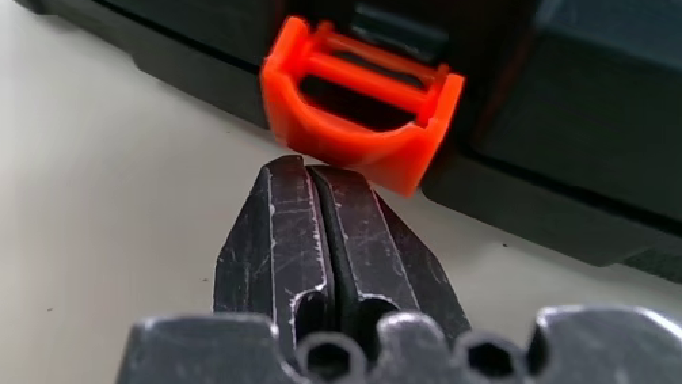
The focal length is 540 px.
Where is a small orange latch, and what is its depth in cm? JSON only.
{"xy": [393, 158], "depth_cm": 7.9}
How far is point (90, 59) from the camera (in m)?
0.140
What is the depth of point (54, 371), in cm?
10.3
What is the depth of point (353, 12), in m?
0.087
